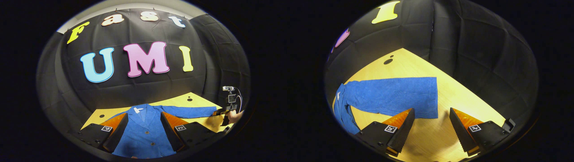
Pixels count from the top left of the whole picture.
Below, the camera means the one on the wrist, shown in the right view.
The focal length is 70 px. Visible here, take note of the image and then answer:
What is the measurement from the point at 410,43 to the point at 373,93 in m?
0.49

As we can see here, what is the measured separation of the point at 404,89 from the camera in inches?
7.49

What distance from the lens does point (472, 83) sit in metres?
0.54

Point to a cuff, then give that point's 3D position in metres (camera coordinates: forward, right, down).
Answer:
(432, 99), at (0.167, 0.006, 0.049)

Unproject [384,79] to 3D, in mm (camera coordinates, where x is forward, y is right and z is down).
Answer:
(228, -168, -9)

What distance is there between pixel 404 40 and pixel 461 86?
0.51m

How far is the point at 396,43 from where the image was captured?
40.4 centimetres

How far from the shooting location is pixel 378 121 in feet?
0.40

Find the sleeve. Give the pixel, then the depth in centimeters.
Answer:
[389,94], 18.1 centimeters

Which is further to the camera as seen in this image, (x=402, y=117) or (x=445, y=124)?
(x=445, y=124)

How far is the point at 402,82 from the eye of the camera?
21.0cm

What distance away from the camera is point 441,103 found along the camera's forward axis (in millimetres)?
157

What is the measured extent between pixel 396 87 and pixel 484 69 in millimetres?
540

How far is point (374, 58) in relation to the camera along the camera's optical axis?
369 mm

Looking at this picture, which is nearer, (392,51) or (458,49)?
(392,51)

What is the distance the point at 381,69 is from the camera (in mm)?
277

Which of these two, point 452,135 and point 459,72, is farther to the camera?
point 459,72

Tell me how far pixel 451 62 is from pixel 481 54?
0.955ft

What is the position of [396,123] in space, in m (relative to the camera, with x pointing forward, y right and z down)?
(0.073, -0.047, 0.065)
